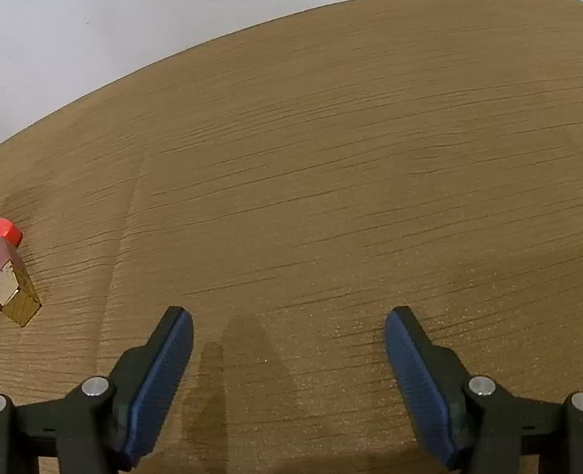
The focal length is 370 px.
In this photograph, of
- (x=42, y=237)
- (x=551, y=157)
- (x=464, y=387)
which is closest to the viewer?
(x=464, y=387)

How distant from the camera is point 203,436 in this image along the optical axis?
5.23 inches

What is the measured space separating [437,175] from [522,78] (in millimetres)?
119

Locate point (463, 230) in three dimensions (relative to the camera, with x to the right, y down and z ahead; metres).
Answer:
(0.078, -0.002, 0.157)

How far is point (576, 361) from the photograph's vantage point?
0.343ft

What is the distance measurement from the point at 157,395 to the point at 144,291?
11.2cm

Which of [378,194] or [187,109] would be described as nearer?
[378,194]

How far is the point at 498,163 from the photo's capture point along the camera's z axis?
173mm

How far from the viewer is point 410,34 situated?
281 millimetres

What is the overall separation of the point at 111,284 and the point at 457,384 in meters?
0.19

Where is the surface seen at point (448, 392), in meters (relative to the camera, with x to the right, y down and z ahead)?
(0.037, 0.037, 0.077)

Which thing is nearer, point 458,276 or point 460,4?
point 458,276

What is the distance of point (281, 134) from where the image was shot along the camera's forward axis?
238 millimetres

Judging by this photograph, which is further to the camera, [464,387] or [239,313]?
[239,313]

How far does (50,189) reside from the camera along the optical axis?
0.30m

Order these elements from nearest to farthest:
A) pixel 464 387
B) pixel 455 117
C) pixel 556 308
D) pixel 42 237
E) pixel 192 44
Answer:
pixel 464 387
pixel 556 308
pixel 455 117
pixel 42 237
pixel 192 44

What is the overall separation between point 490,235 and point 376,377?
3.15 inches

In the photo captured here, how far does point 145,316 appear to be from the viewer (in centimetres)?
17.9

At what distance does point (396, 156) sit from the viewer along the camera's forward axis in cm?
19.7

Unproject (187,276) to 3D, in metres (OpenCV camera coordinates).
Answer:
(-0.053, 0.021, 0.188)

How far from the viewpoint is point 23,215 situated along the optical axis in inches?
11.34

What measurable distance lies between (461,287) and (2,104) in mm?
652

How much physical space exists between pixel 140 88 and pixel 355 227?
0.33 m
